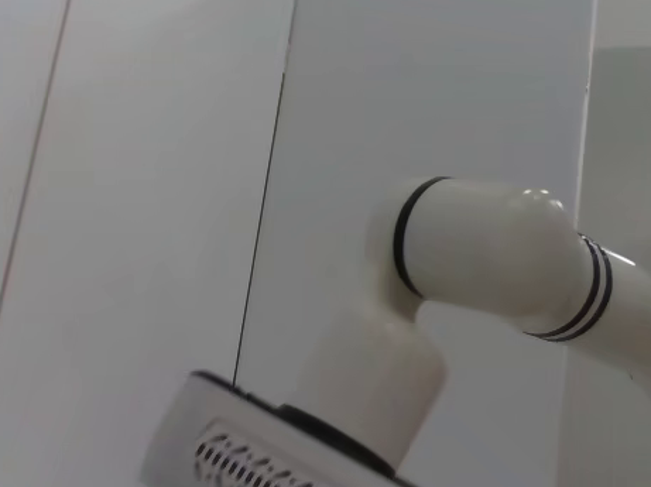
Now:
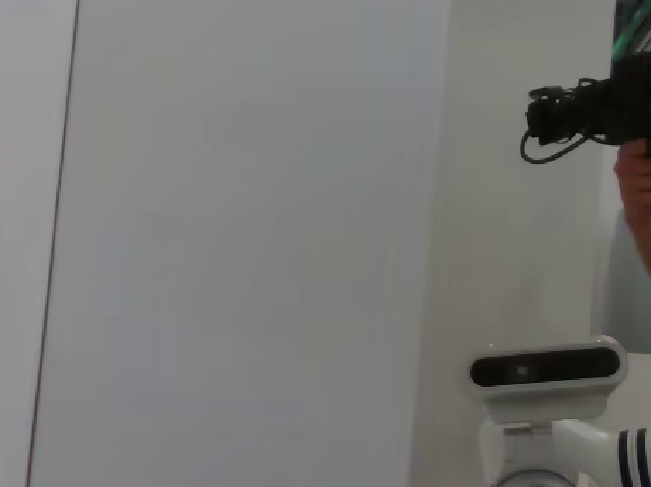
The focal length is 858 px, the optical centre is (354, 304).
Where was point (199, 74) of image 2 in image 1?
[364, 196]
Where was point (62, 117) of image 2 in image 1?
[254, 236]
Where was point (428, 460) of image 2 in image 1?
out of view
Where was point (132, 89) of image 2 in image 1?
[309, 211]
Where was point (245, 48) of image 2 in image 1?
[402, 174]
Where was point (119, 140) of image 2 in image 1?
[297, 252]
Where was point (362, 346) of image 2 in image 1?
[501, 431]
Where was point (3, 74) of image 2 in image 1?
[206, 198]
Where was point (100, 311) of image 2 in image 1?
[275, 393]
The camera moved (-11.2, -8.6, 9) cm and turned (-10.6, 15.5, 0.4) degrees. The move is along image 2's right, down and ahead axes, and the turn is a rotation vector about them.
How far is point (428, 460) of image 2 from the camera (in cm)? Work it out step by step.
Match in image 1: out of view, so can't triangulate
Depth by eye ≈ 184.3 cm
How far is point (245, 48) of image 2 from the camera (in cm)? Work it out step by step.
Match in image 1: (402, 174)
Lens distortion: small
Without the rotation = (402, 174) rotated by (10.6, -15.5, -0.4) degrees = (161, -1)
Parallax in x = 161 - 245 = -84 px
Pixels from centre = 161 - 354 = -193 px
Depth = (focal length * move right - pixels from centre * move ahead) / parallax = (858 * (-11.2) - (-193) * 9) / (-84) = (-9609.6 - (-1737)) / (-84) = -7872.6 / (-84) = 93.7 cm
